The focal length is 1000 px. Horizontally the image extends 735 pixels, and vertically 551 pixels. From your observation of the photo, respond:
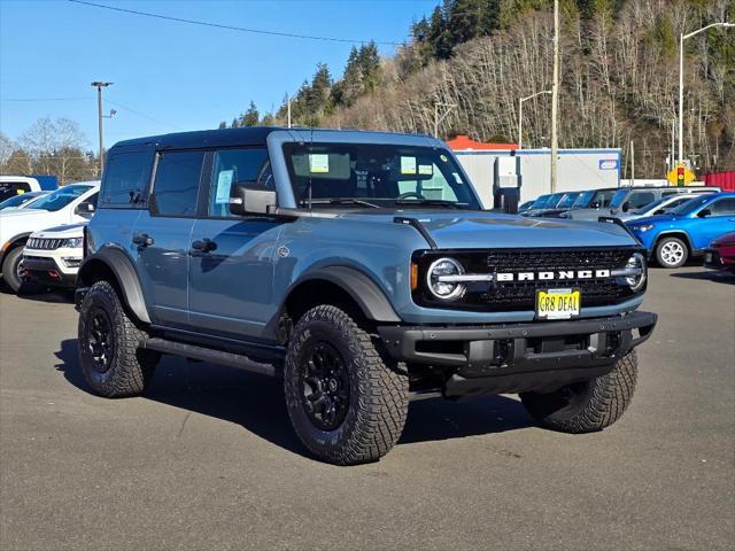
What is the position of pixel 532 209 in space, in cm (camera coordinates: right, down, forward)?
(520, -208, 3166)

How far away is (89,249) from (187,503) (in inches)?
151

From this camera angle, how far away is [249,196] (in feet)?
20.5

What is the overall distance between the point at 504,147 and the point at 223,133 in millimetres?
55676

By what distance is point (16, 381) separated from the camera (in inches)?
347

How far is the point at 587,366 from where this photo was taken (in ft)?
19.2

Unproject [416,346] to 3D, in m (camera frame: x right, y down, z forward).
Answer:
(0.26, 0.38, 5.38)

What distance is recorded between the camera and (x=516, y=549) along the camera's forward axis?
456 centimetres

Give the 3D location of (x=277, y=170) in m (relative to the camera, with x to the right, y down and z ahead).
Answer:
(-0.60, -0.70, 6.69)

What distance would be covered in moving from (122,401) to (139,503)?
2860 millimetres

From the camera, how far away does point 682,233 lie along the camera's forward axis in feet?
73.2

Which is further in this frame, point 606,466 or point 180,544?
point 606,466

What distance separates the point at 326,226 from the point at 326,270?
36cm

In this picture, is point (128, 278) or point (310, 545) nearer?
point (310, 545)

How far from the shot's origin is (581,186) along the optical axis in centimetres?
4475

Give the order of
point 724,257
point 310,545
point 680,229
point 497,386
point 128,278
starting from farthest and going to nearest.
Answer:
point 680,229, point 724,257, point 128,278, point 497,386, point 310,545

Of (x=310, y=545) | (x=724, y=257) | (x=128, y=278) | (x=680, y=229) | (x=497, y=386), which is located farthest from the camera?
(x=680, y=229)

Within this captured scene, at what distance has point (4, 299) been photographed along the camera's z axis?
16.5m

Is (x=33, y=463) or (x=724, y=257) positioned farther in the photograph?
(x=724, y=257)

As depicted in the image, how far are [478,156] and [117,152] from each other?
114 feet

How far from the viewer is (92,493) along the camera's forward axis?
5.46 metres

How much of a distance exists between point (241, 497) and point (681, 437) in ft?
10.1

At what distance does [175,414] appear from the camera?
295 inches
